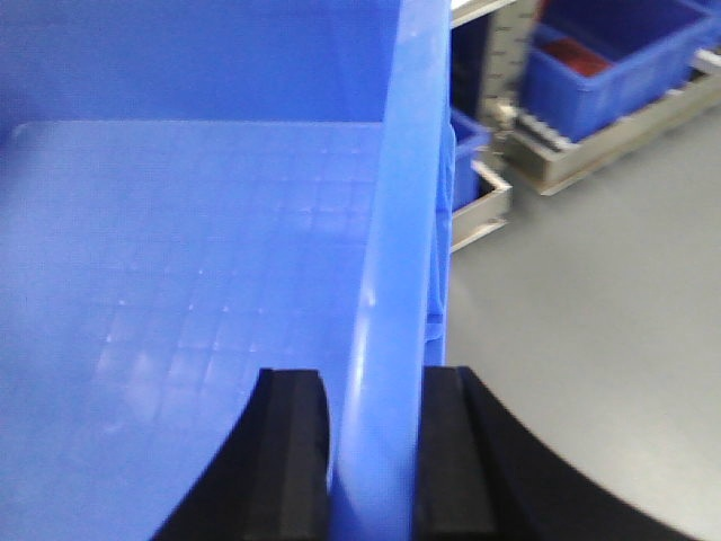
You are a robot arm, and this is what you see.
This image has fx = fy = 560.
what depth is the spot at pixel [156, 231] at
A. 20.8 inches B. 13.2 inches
B.
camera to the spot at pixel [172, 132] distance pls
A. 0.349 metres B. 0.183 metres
A.
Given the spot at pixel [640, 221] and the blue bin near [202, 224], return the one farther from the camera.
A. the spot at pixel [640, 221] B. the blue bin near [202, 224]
A.
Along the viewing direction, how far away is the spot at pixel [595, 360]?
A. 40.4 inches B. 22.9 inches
A.
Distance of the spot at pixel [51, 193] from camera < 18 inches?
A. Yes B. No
A.
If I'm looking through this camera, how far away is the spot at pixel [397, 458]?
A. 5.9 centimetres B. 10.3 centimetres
B.
